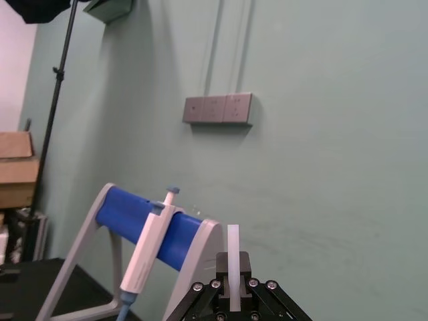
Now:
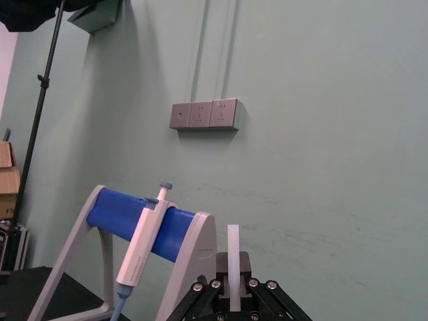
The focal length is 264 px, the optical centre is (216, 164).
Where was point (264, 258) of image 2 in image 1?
[275, 259]
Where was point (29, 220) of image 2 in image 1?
[48, 207]
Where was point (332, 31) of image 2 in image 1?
[356, 20]
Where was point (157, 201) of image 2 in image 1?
[163, 206]
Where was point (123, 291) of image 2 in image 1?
[127, 298]
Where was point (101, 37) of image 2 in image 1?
[117, 27]
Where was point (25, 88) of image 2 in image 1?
[43, 79]
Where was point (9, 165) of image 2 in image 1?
[29, 155]
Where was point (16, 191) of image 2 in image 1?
[34, 180]
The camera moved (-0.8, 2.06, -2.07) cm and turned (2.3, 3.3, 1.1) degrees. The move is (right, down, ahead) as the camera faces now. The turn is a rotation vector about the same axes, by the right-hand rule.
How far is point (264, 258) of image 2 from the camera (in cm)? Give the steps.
Same point in image 1: (275, 259)
Lens distortion: small
Corrected for the turn = (275, 259) rotated by (-2.3, -3.3, -1.1) degrees = (262, 269)
Parallax in y = 269 - 258 = 11 px
Pixels from centre = 269 - 164 = 105 px
Depth = (focal length · move down - pixels from centre · move ahead) / parallax = (264 · 2.06 - 105 · (-2.07)) / 11 = (543.84 - (-217.35)) / 11 = 761.19 / 11 = 69.2 cm
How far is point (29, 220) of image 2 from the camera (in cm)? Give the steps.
Same point in image 1: (48, 207)
Lens distortion: small
Corrected for the turn = (48, 207) rotated by (-2.3, -3.3, -1.1) degrees = (25, 223)
Parallax in x = 25 - 29 = -4 px, too small to triangulate
Estimated depth ≈ 156.0 cm
